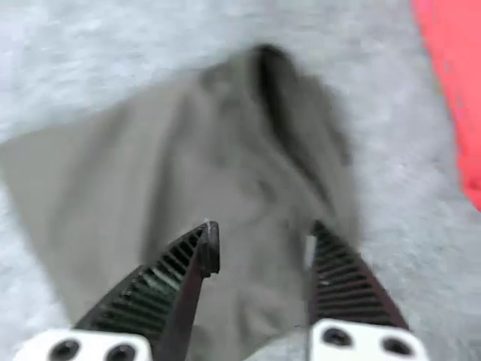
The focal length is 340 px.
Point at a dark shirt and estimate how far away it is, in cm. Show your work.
Position in the image: (226, 173)
Edge pixels: (50, 279), (350, 162)
Size in the image = √((350 - 50)² + (279 - 162)²) = 322 px
True size ≈ 19.4 cm
Depth = focal length × true size / size in the image = 340 × 19.4 / 322 = 20.5 cm
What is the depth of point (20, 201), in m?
0.200
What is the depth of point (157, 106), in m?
0.201
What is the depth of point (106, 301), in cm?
9.0
